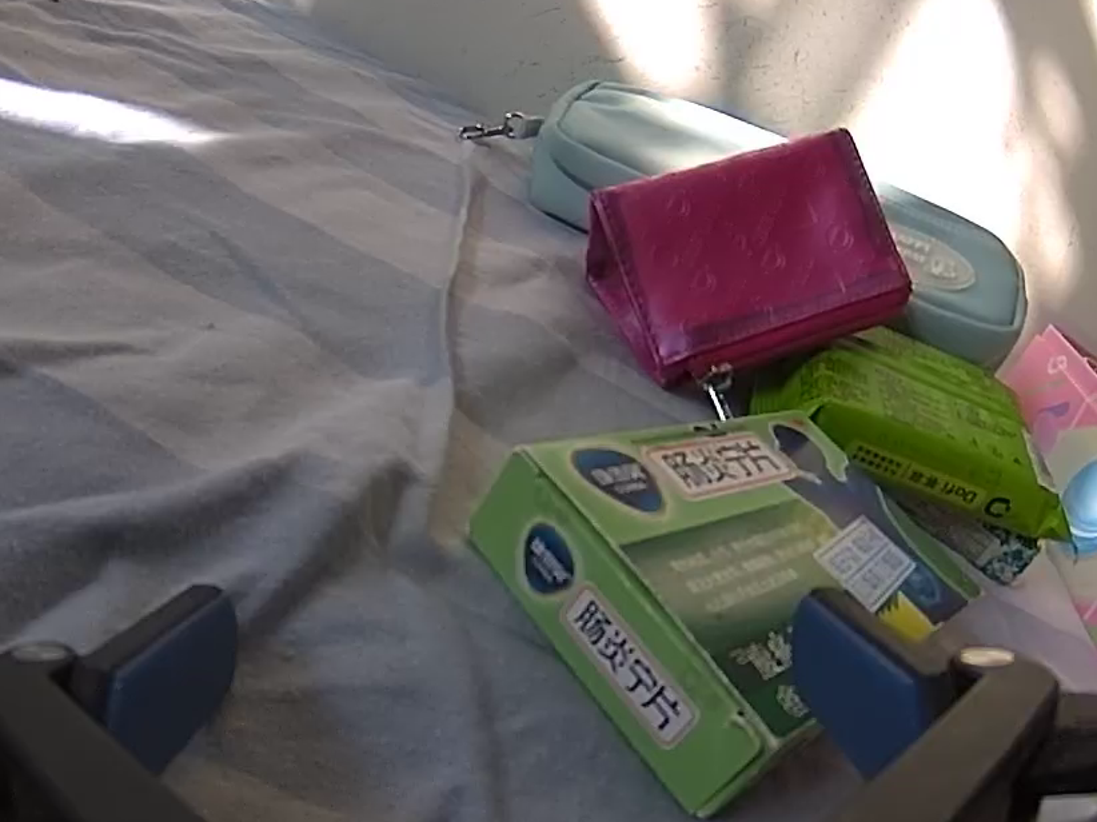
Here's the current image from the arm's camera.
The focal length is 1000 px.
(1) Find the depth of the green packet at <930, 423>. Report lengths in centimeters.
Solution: Approximately 31.4 centimeters.
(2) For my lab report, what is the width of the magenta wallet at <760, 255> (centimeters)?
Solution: Approximately 6.9 centimeters.
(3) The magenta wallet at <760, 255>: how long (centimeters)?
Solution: Approximately 10.4 centimeters.
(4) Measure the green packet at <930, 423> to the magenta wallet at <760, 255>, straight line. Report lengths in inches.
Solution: Approximately 3.2 inches.
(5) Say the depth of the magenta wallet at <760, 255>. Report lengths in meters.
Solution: Approximately 0.322 meters.
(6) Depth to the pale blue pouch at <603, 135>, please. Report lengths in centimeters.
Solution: Approximately 40.0 centimeters.
